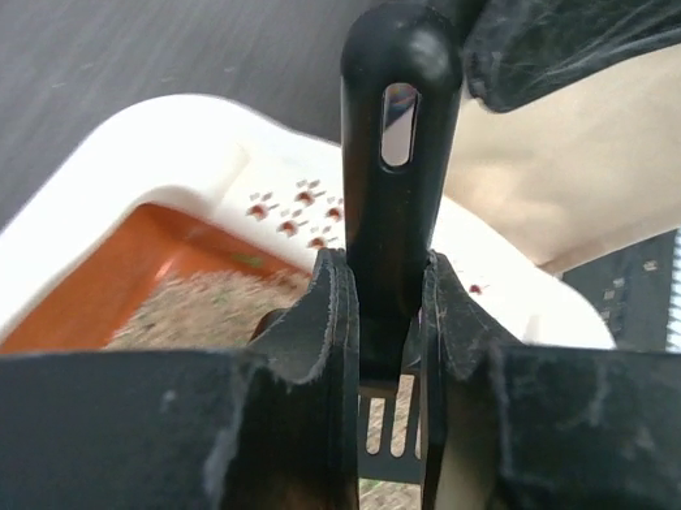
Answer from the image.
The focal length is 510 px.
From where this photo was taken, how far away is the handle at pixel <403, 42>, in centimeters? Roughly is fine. 8 centimeters
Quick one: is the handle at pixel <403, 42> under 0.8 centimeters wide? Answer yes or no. No
